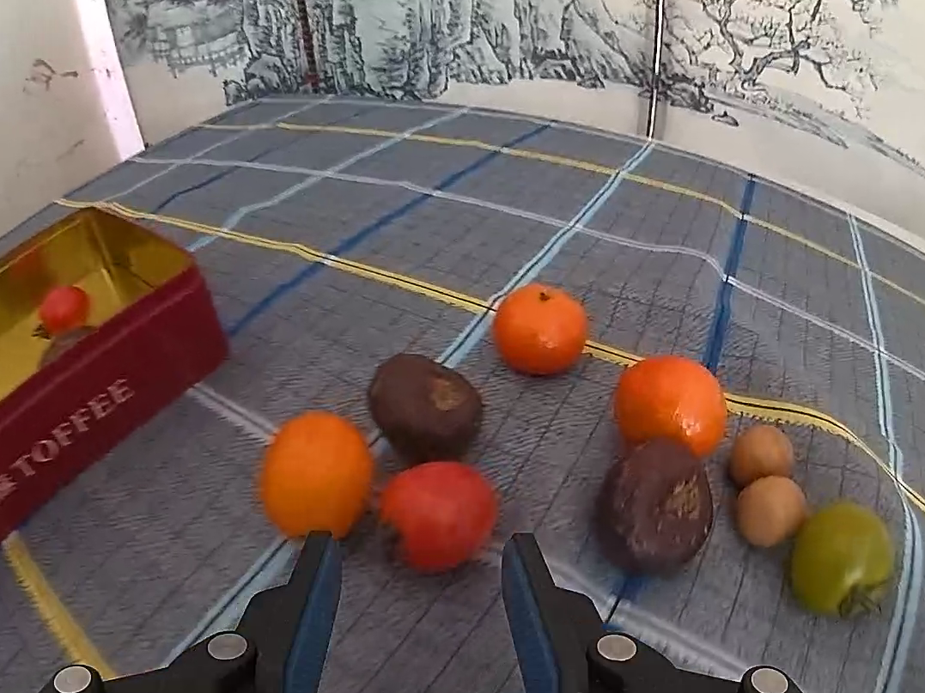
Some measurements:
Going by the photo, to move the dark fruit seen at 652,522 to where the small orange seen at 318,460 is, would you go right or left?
Left.
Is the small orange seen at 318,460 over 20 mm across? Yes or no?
Yes.
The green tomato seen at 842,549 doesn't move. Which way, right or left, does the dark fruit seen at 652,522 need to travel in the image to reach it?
Right.
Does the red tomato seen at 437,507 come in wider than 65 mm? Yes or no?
No.
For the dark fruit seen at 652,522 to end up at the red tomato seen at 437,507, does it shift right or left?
Left.
